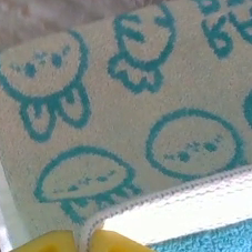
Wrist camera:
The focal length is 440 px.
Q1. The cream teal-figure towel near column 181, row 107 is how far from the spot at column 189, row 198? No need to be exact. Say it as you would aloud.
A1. Fifteen centimetres

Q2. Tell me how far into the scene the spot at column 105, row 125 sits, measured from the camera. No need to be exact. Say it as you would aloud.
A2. Twenty-three centimetres

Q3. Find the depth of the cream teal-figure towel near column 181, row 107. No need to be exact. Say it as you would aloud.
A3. Twenty-four centimetres

